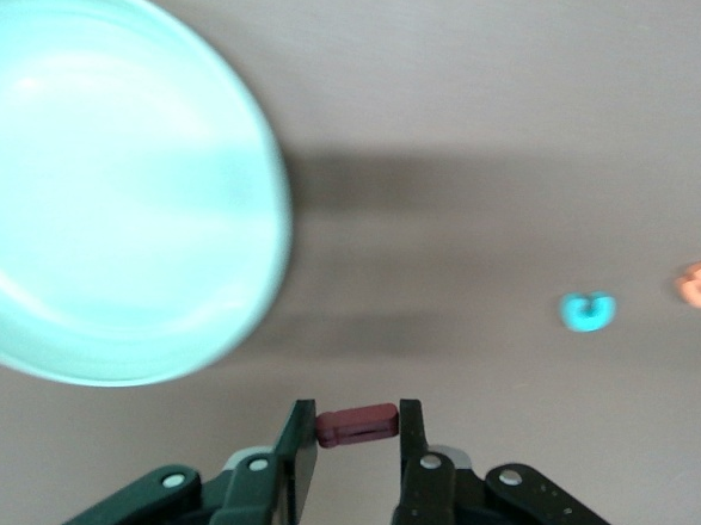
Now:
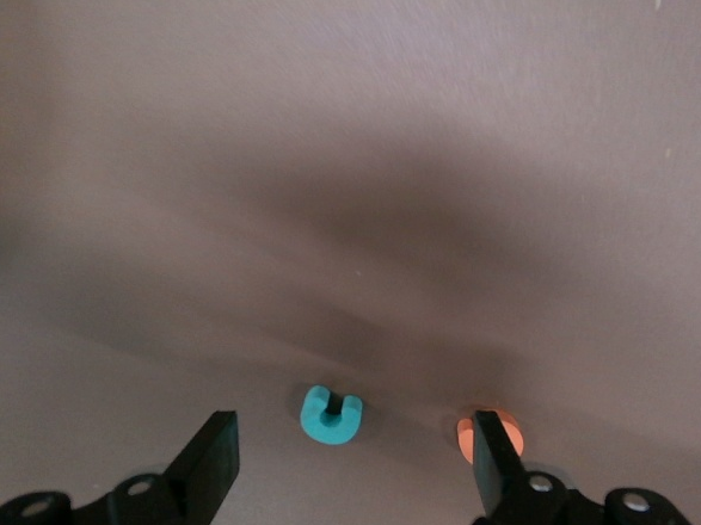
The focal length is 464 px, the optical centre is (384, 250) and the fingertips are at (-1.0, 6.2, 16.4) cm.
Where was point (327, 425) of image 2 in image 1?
[589, 316]
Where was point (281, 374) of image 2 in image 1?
[538, 296]
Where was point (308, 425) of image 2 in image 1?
[574, 323]
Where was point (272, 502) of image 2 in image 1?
[556, 401]
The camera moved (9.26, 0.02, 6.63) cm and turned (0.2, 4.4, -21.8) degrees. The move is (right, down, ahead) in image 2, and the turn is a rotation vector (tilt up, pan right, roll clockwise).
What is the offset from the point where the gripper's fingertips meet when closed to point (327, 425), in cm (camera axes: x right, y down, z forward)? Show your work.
In image 1: (589, 316)
Lens distortion: small
Without the rotation = (589, 316) rotated by (-0.2, -4.4, 21.8) degrees = (511, 379)
Shift in x = 511 − 327 = 184 px
Pixels from centre = 511 − 384 = 127 px
Depth = (focal length × move right − pixels from centre × move ahead) / shift = (464 × 9.26 − 127 × 6.63) / 184 = (4296.64 − 842.01) / 184 = 3454.63 / 184 = 18.8 cm
Right of the camera = (x − centre x) × depth / focal length = (327 − 384) × 18.8 / 464 = -2.3 cm
Down from the camera = (y − centre y) × depth / focal length = (425 − 250) × 18.8 / 464 = 7.1 cm
Offset = (right, down, depth) − fingertips = (-2.3, 7.1, 18.8) − (-1.0, 6.2, 16.4) = (-1.3, 0.9, 2.4) cm
Between the fingers? no
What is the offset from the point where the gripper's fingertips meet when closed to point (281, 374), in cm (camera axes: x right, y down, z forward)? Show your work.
In image 1: (538, 296)
Lens distortion: small
Without the rotation = (538, 296) rotated by (-0.2, -4.4, 21.8) degrees = (473, 343)
Shift in x = 473 − 281 = 192 px
Pixels from centre = 473 − 384 = 89 px
Depth = (focal length × move right − pixels from centre × move ahead) / shift = (464 × 9.26 − 89 × 6.63) / 192 = (4296.64 − 590.07) / 192 = 3706.57 / 192 = 19.3 cm
Right of the camera = (x − centre x) × depth / focal length = (281 − 384) × 19.3 / 464 = -4.3 cm
Down from the camera = (y − centre y) × depth / focal length = (374 − 250) × 19.3 / 464 = 5.2 cm
Offset = (right, down, depth) − fingertips = (-4.3, 5.2, 19.3) − (-1.0, 6.2, 16.4) = (-3.3, -1.0, 2.9) cm
Between the fingers? no
